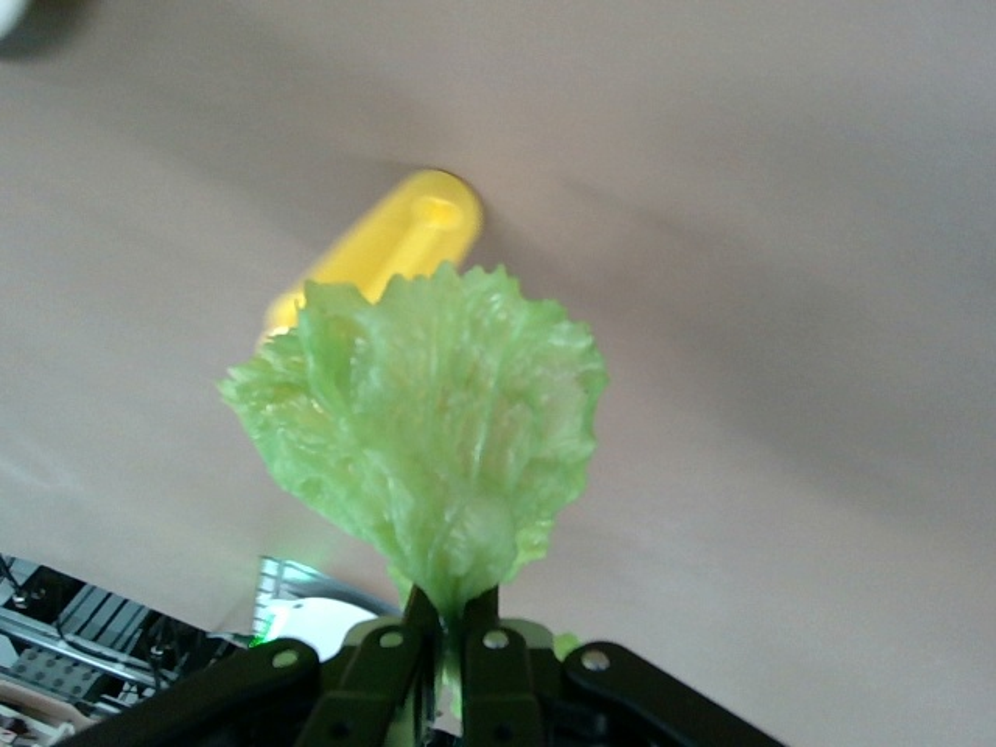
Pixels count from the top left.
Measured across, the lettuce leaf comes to 8cm.
